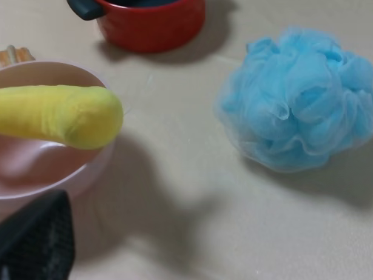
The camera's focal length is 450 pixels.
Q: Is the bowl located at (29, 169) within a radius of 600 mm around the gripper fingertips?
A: Yep
